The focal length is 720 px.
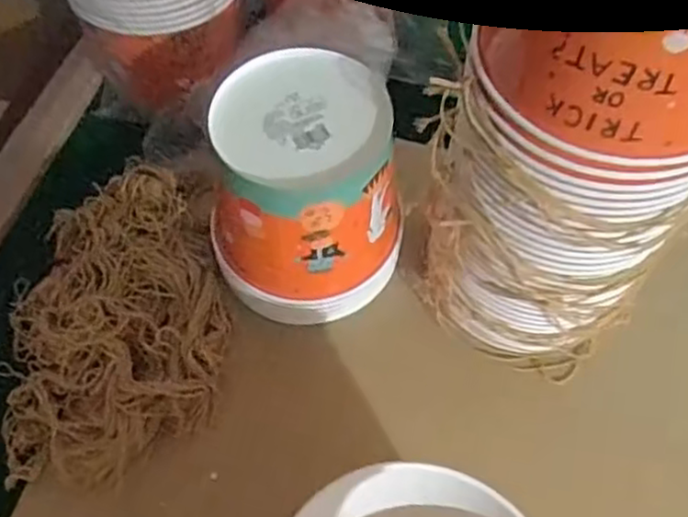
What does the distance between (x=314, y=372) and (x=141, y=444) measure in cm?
14.5

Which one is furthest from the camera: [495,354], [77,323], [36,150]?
[36,150]

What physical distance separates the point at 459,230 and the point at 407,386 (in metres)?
0.18

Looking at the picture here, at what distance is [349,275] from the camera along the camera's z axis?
0.56m

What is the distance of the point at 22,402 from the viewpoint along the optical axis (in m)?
0.56

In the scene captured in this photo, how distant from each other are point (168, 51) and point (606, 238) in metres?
0.42

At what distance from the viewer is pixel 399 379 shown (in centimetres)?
62.2

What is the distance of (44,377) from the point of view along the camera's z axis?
55.2cm

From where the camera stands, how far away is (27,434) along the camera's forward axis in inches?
21.67

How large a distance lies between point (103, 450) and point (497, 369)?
32.7 cm

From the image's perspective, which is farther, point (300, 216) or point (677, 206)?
point (300, 216)

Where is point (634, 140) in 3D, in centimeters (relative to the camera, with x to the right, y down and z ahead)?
(14.9, -6.1, 37.5)

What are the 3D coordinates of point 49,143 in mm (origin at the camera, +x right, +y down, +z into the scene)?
(-293, -114, 697)

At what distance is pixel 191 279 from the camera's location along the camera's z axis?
60.6 cm

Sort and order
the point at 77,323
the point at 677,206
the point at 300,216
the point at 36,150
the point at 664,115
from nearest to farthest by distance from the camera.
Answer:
1. the point at 664,115
2. the point at 677,206
3. the point at 300,216
4. the point at 77,323
5. the point at 36,150

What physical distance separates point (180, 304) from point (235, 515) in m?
0.18

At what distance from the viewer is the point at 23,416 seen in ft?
1.83

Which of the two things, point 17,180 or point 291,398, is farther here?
point 17,180

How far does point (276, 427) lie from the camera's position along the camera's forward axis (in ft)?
1.83

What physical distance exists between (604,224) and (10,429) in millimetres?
466

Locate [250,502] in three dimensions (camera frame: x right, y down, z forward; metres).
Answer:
(-0.071, 0.184, 0.536)

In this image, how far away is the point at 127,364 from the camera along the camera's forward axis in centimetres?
55.6
